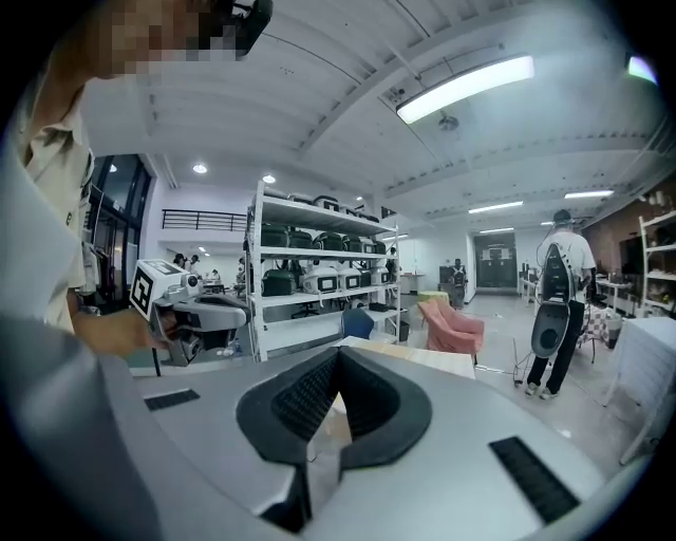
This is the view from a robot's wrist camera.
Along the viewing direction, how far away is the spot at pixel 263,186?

1.15 m

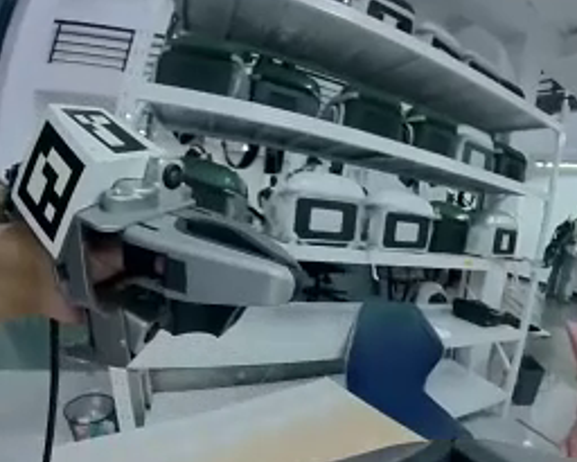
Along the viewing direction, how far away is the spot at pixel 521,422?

1.58 m

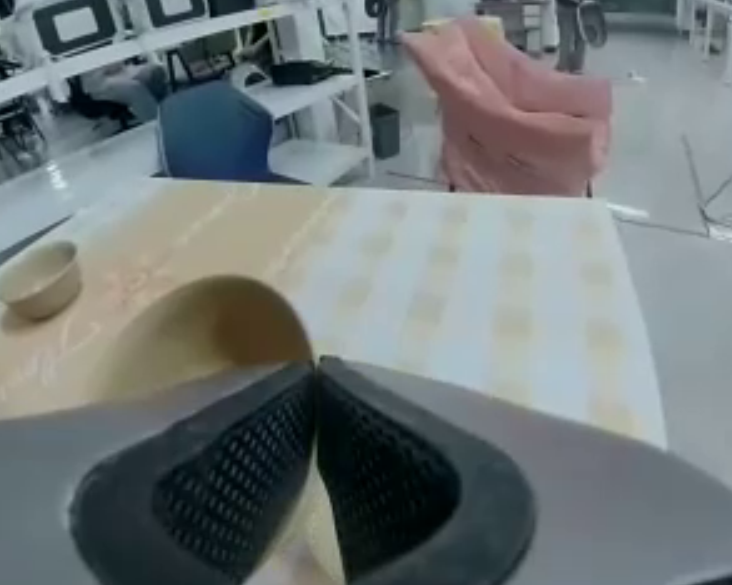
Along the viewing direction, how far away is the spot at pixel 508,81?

1.40 m

